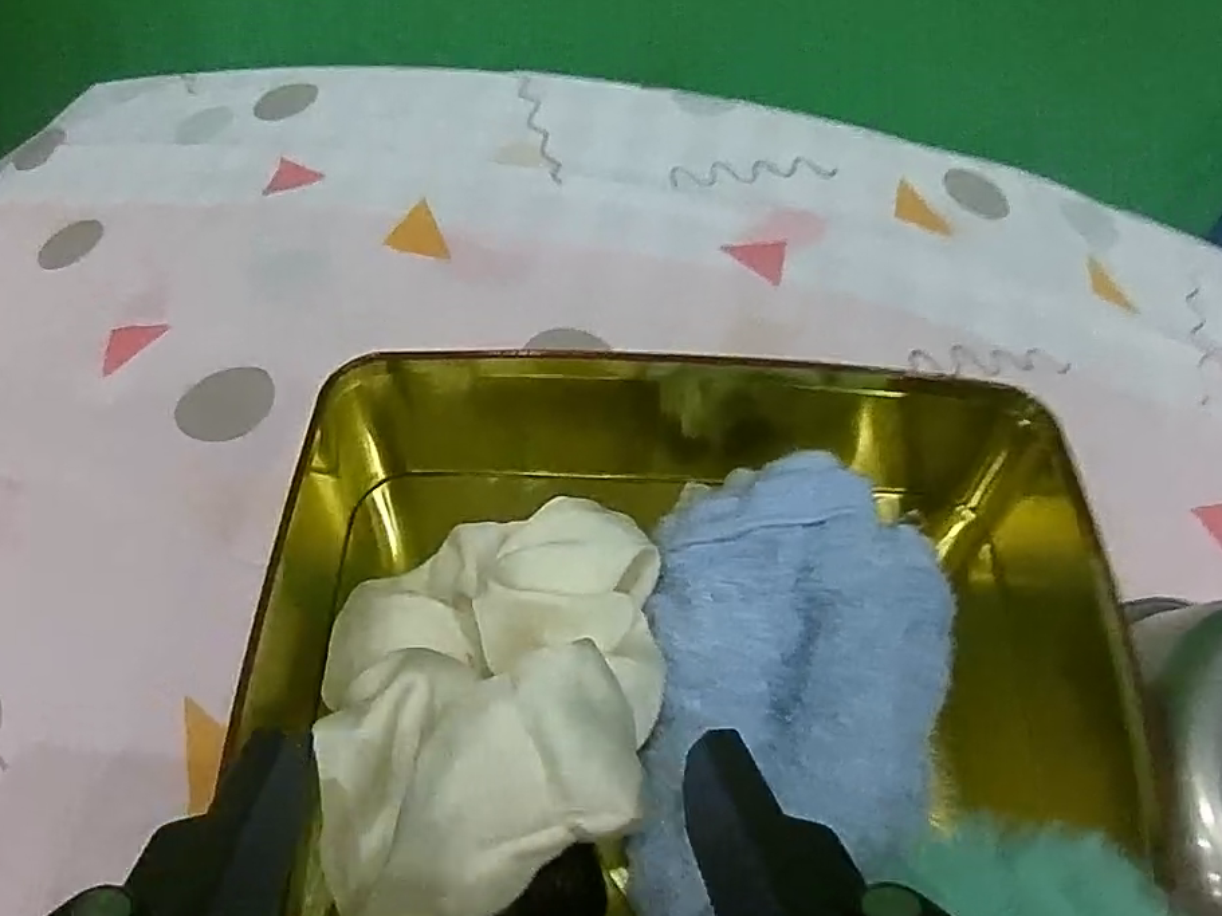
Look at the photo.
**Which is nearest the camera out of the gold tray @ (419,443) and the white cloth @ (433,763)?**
The white cloth

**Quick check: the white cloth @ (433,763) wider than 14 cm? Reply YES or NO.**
NO

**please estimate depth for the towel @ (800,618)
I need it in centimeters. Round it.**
16 cm

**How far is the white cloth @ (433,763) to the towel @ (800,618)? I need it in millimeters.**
79 mm

